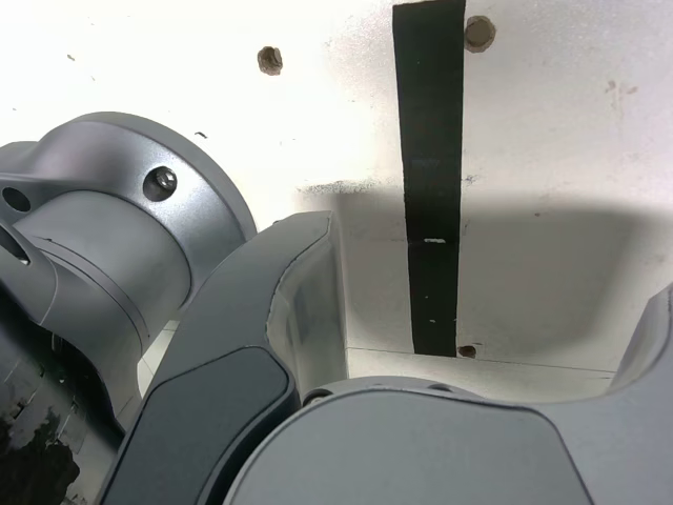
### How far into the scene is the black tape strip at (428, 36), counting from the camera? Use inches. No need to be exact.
About 5 inches

